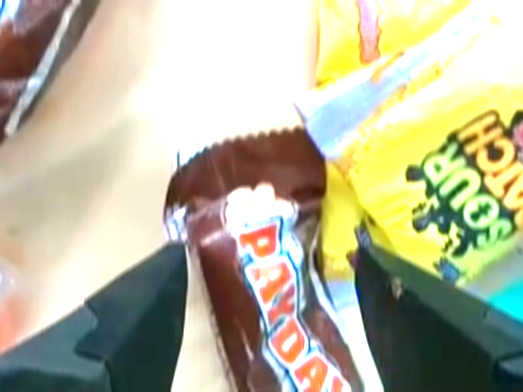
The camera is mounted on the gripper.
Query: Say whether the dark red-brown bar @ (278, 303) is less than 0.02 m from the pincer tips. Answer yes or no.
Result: yes
